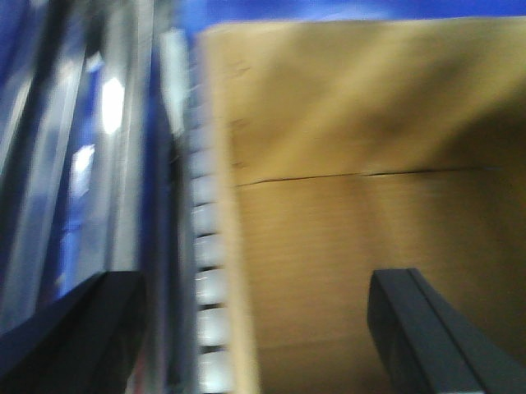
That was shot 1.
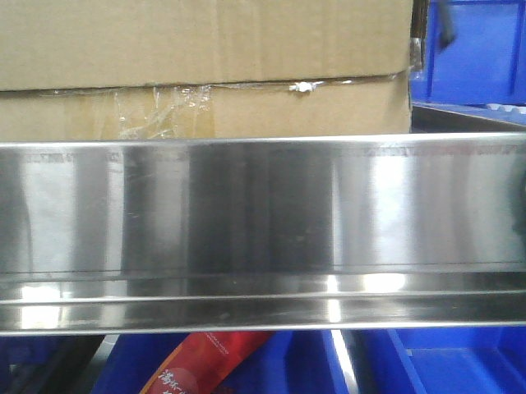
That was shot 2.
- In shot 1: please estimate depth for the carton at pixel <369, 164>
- 42.1 cm
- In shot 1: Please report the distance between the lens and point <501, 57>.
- 33.7 cm
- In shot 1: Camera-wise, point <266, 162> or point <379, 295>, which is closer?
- point <379, 295>
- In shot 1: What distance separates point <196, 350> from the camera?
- 35.1 cm
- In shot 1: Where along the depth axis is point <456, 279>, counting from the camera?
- 38.6 cm
